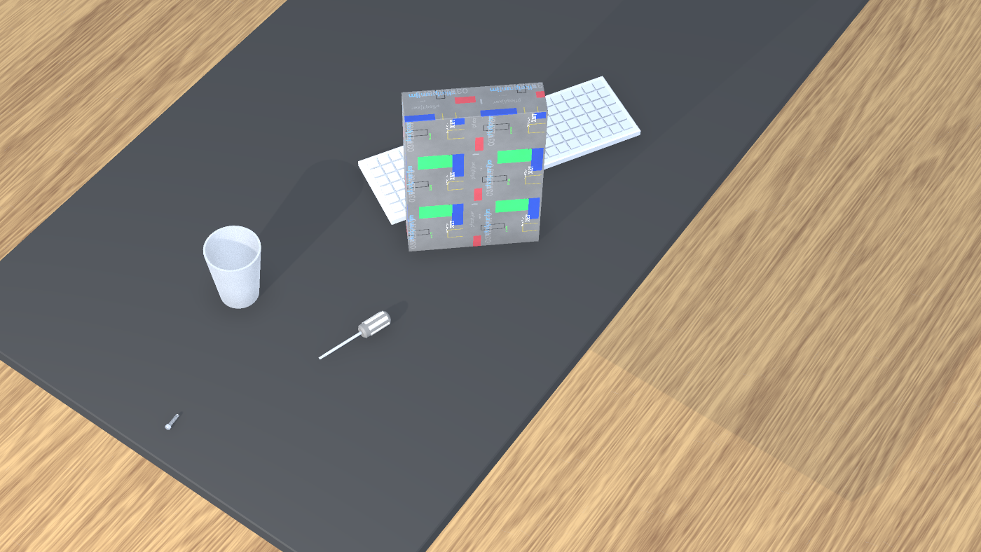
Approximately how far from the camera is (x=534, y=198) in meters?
2.464

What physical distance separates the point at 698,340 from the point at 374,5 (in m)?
0.963

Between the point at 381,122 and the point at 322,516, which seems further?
the point at 381,122

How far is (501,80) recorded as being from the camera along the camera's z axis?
108.00 inches

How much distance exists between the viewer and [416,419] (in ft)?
7.749

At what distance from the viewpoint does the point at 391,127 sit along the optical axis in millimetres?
2679

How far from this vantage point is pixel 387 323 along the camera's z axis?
244.1 centimetres

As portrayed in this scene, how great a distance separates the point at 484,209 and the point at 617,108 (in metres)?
0.351

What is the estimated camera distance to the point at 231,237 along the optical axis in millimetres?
2432

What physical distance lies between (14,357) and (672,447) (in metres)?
1.290

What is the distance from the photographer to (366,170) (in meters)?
2.607

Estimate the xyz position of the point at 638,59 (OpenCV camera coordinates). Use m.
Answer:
(0.246, -0.359, 2.776)

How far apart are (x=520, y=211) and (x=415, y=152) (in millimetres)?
218

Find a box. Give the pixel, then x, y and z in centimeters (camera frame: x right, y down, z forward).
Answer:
(474, 165), at (-2.3, -15.7, 238.6)

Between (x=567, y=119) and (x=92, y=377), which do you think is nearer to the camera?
(x=92, y=377)

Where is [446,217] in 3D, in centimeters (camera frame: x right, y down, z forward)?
(-6.6, -8.7, 247.6)

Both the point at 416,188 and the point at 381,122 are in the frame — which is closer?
the point at 416,188

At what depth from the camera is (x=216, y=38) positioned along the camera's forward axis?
3751 millimetres
